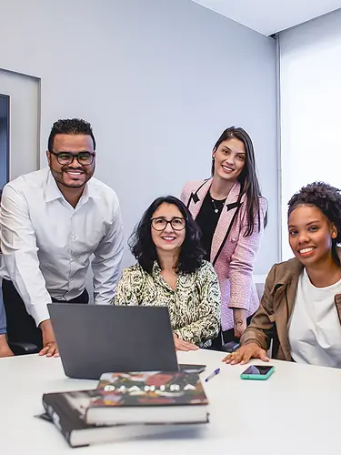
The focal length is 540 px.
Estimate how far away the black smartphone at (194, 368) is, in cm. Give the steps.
Edges: (179, 367), (205, 369)
Actual span parallel to the image plane: about 6.9 cm
Span in pixels = sqrt((205 - 179)^2 + (369 - 367)^2) = 26 px
Distance from the camera = focal length * actual span / span in pixels = 540 * 6.9 / 26 = 143.3 cm
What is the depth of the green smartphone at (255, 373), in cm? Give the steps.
Edges: (242, 372), (273, 373)
Actual span parallel to the image plane: about 7.6 cm
Span in pixels = sqrt((273 - 242)^2 + (373 - 372)^2) = 31 px
Distance from the camera = focal length * actual span / span in pixels = 540 * 7.6 / 31 = 132.4 cm
